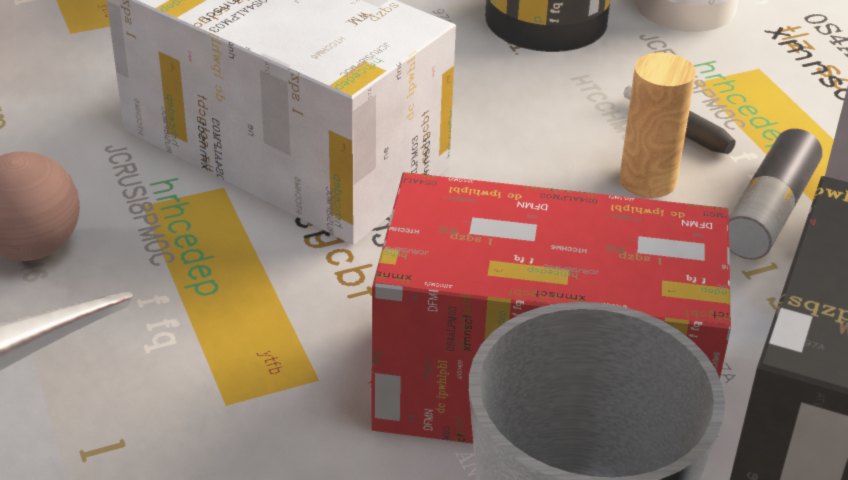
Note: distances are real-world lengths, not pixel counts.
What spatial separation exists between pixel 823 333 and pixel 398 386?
0.231m

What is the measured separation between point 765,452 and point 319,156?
1.027ft

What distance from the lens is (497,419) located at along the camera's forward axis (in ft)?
1.374

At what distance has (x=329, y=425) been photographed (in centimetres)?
50.9

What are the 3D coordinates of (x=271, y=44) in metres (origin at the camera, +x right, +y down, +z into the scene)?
(-0.060, -0.076, 0.565)

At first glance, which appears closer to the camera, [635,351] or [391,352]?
[635,351]

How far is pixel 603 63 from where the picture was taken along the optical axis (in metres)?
0.694

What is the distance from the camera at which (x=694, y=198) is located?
0.614 m

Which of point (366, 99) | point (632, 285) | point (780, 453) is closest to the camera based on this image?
point (780, 453)

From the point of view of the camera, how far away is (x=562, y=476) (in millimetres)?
366

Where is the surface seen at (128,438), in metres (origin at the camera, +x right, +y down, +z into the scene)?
(-0.103, 0.069, 0.502)

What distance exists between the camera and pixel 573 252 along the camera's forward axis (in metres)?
0.478

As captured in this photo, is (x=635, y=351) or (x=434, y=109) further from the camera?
(x=434, y=109)

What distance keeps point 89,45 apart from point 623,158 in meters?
0.265

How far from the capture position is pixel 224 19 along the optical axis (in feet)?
1.896

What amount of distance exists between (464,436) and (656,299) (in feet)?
0.287

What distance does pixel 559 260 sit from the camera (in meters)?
0.474
